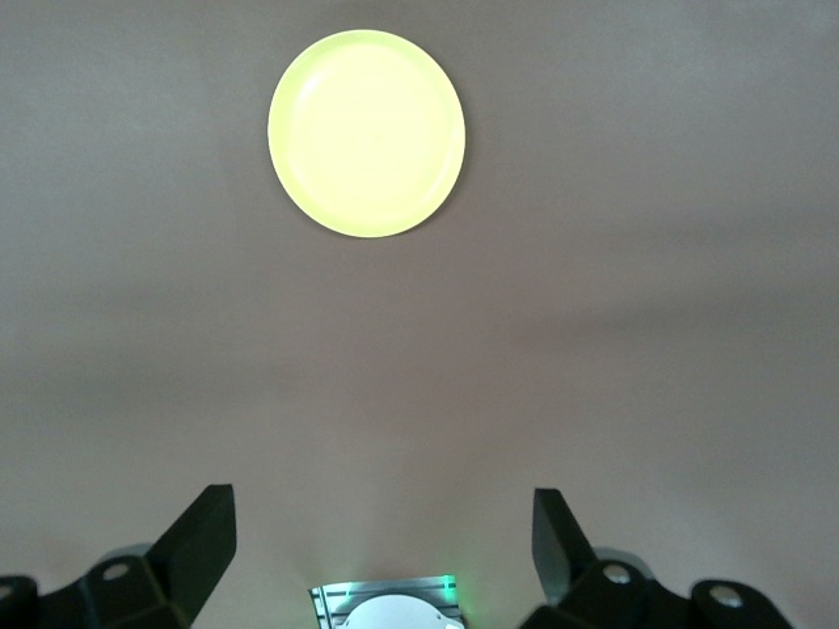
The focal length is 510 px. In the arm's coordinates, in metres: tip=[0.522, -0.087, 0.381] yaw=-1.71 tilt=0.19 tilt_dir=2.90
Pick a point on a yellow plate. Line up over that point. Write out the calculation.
Yellow plate: pixel (365, 118)
Spot straight below the gripper: (415, 263)
Gap right in the picture: about -0.046 m
Gap up in the picture: about 0.141 m
Picture right, in the arm's axes = (cos(yaw), sin(yaw)) = (cos(-1.71), sin(-1.71)) = (-0.139, -0.990)
Picture up, in the arm's axes = (-sin(yaw), cos(yaw)) = (0.990, -0.139)
Move = gap right * picture right + gap up * picture up = -0.046 * (-0.139, -0.990) + 0.141 * (0.990, -0.139) = (0.146, 0.026) m
Goal = tip + move = (0.522, -0.087) + (0.146, 0.026) = (0.668, -0.061) m
Length of the move = sqrt(0.146^2 + 0.026^2) = 0.148 m
Lined up to begin with (within 0.02 m)? 0.148 >= 0.02, so no
